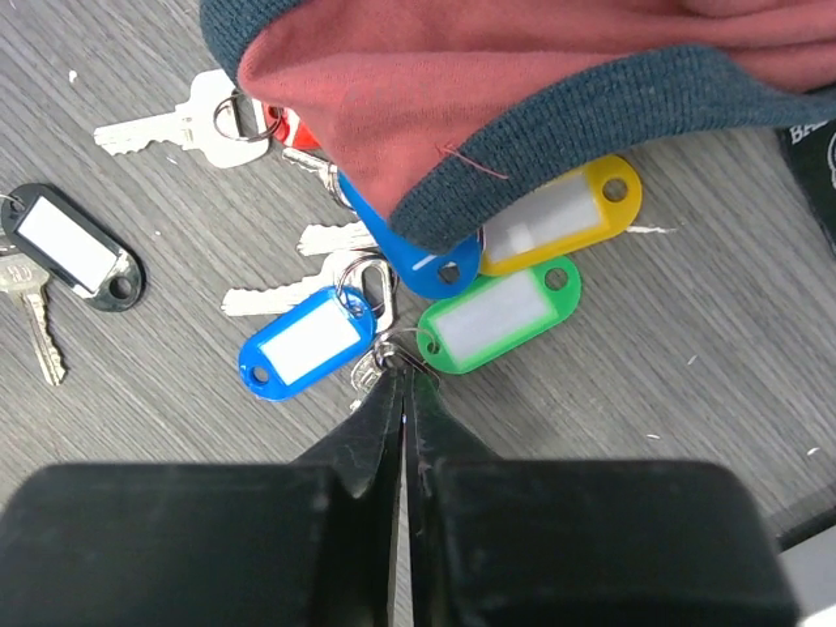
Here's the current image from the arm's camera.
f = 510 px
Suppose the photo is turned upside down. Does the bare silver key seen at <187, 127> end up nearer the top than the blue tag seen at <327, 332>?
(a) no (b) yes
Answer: a
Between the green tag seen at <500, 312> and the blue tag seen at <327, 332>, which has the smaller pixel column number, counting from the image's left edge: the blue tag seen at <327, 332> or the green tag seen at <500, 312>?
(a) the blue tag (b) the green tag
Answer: a
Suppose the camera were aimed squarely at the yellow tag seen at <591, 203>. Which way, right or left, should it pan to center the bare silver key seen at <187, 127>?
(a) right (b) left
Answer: b
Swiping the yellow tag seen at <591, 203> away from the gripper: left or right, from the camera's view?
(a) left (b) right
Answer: b
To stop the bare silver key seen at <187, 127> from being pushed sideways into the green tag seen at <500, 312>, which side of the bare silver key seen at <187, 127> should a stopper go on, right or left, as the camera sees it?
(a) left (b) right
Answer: b
